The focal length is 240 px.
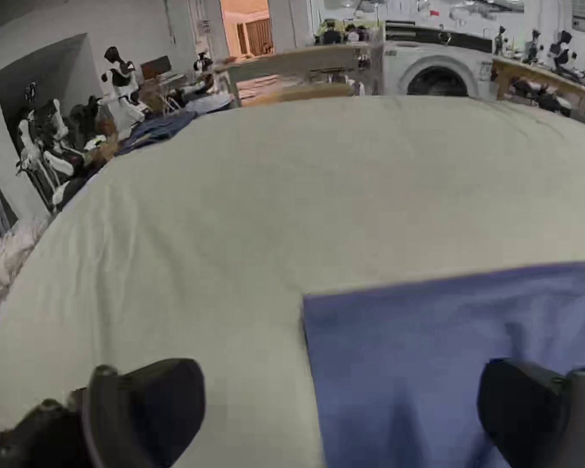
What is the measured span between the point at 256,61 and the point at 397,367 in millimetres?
1368

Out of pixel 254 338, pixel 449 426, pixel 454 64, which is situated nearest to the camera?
pixel 449 426

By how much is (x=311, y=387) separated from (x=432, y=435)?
8.8cm

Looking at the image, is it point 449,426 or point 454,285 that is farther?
point 454,285

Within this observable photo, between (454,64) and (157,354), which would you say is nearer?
(157,354)

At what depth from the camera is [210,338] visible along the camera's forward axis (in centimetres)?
19.2

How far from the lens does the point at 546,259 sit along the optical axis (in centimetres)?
16.1

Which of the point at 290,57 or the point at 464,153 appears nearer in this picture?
the point at 464,153

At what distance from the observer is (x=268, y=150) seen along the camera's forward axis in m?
0.45

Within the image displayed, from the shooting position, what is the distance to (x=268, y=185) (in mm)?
348

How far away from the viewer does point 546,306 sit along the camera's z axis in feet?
0.40

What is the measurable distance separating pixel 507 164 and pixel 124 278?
0.60 m

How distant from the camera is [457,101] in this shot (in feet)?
1.98

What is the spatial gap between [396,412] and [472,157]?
398 mm

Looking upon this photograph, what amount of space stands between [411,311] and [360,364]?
5.7 cm

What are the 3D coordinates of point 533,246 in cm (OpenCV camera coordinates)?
(25.9, 1.2, 17.8)

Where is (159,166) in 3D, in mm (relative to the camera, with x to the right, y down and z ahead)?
(-315, -153, 514)

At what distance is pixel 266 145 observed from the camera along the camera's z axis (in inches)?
18.51

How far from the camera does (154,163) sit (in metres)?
0.54

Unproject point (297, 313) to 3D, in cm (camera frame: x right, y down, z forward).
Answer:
(0.3, 6.5, 19.4)

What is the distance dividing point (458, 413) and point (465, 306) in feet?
0.28

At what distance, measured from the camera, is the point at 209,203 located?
34.4cm

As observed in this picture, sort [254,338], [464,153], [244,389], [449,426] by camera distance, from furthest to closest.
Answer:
1. [464,153]
2. [254,338]
3. [244,389]
4. [449,426]
